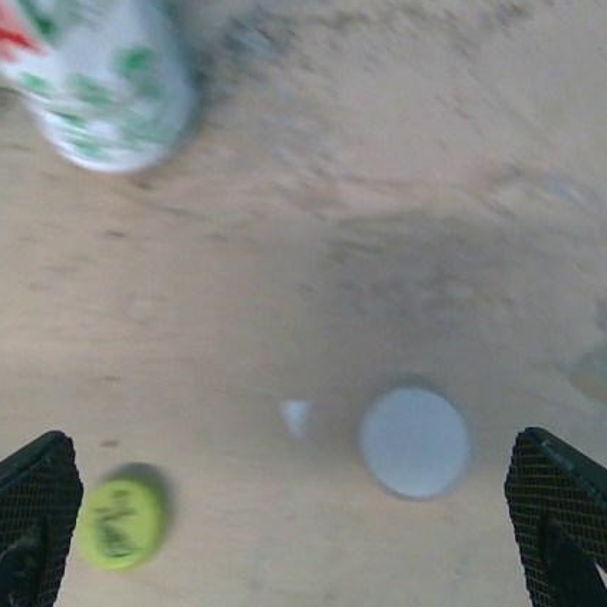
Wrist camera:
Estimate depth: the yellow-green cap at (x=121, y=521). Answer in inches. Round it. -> approximately 8 inches
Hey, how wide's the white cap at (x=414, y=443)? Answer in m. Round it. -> approximately 0.04 metres
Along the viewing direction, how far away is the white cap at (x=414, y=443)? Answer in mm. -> approximately 206 millimetres
